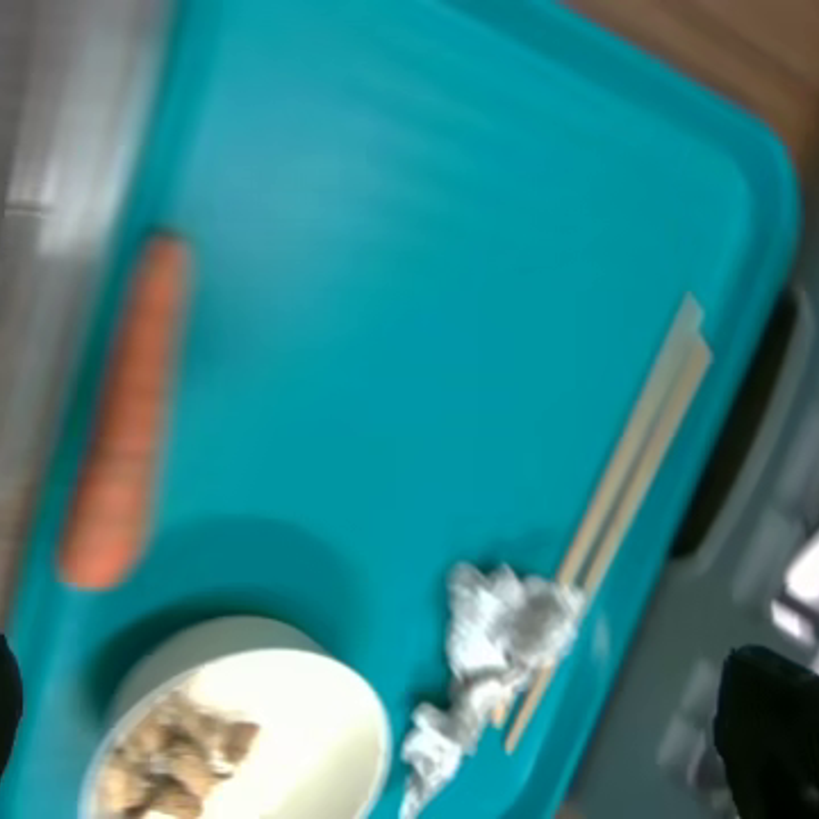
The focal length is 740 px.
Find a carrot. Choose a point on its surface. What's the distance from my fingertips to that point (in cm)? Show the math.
Where the fingertips would meet: at (364, 673), depth ≈ 9.5 cm
Carrot: at (108, 526), depth ≈ 25.3 cm
Forward = object depth − fingertip depth = 25.3 − 9.5 = 15.8 cm
Right of the fingertips ≈ -8.9 cm
Down from the fingertips ≈ 0.6 cm
Distance = √(forward² + right² + down²) = √(15.8² + (-8.9)² + 0.6²) = 18.1 cm
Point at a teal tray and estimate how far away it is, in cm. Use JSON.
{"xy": [456, 192], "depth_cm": 29.8}
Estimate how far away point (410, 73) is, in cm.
27.8
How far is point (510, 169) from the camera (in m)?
0.305
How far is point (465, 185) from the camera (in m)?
0.299
